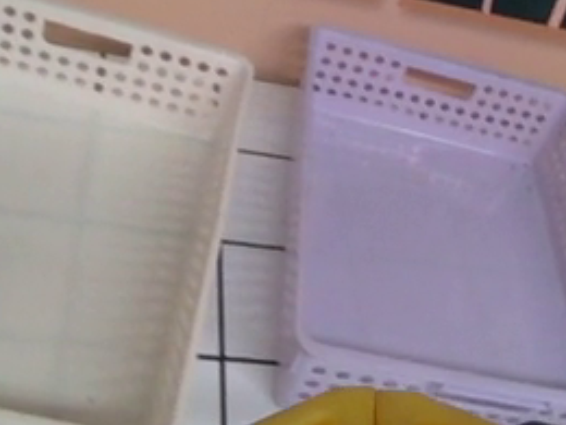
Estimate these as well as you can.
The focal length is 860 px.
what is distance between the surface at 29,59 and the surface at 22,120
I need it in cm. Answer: 4.9
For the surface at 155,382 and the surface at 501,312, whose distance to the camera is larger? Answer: surface at 501,312
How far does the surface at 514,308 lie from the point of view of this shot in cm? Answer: 66.9
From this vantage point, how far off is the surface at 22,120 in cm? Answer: 66.2
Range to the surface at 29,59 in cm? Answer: 67.1
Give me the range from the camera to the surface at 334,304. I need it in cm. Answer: 62.4
